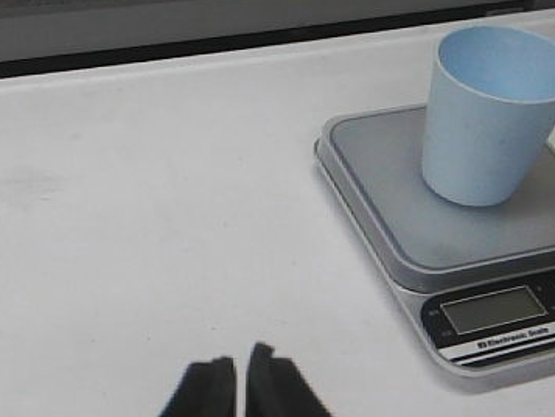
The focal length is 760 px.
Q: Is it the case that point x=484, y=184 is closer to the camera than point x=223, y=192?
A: Yes
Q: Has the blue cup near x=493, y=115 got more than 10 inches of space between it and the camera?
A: Yes
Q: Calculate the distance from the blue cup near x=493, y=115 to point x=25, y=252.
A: The estimated distance from point x=25, y=252 to the blue cup near x=493, y=115 is 10.8 inches.
